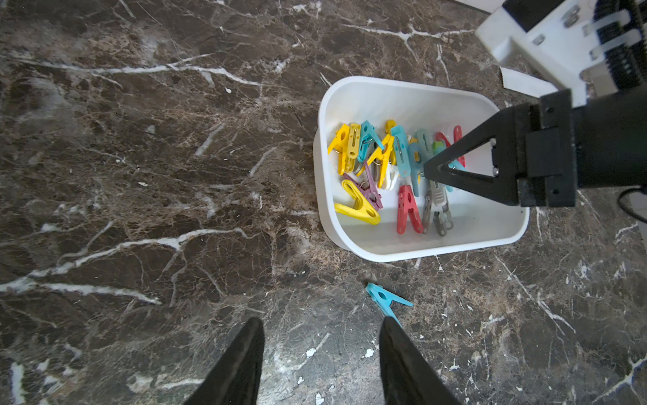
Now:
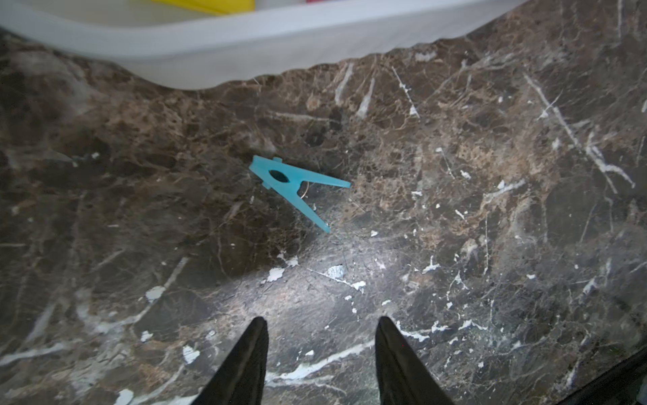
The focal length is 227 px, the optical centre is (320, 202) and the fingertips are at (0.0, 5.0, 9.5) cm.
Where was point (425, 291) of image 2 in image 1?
[451, 384]
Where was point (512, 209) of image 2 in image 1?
[499, 334]
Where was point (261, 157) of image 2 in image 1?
[371, 283]
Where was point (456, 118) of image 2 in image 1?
[462, 275]
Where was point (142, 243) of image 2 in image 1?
[311, 320]
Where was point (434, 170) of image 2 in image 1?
[452, 302]
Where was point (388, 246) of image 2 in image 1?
[429, 346]
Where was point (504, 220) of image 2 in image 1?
[495, 341]
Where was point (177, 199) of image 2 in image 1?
[331, 299]
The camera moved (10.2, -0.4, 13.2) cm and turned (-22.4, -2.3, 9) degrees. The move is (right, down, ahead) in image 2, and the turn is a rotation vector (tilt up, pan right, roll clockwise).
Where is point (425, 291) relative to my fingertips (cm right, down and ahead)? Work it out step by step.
In image 1: (451, 384)
Lens distortion: small, but non-square pixels can throw off triangulation
Depth ≈ 16.6 cm
Right of the camera ≈ 7.8 cm
Down from the camera ≈ 6.1 cm
From the fingertips = (right, down, depth) - fingertips = (7.8, 6.1, 16.6) - (0.0, 5.0, 9.5) = (7.8, 1.1, 7.1) cm
Between the fingers? no
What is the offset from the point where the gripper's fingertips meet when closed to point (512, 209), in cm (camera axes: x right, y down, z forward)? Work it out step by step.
In image 1: (499, 334)
Lens distortion: small
With the camera's turn undone = (499, 334) rotated by (22.4, 2.3, -9) degrees = (504, 209)
Disparity in x = 504 - 512 = -8 px, too small to triangulate
Depth ≈ 17.9 cm
Right of the camera ≈ 15.3 cm
Down from the camera ≈ 0.5 cm
From the fingertips = (right, down, depth) - fingertips = (15.3, 0.5, 17.9) - (0.0, 5.0, 9.5) = (15.3, -4.5, 8.4) cm
Between the fingers? no
